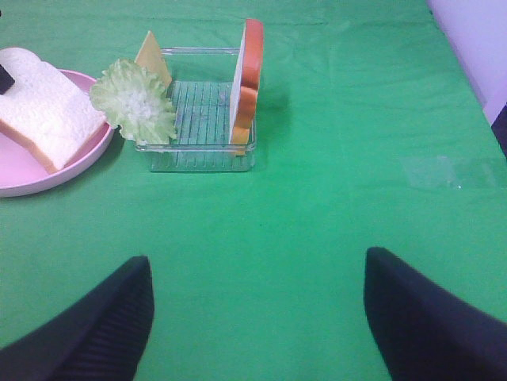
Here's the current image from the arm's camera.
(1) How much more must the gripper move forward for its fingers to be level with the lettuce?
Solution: 35.0cm
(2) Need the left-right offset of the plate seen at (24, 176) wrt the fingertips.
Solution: 24.6cm left
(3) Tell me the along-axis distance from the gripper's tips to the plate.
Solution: 31.5cm
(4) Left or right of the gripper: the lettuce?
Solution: left
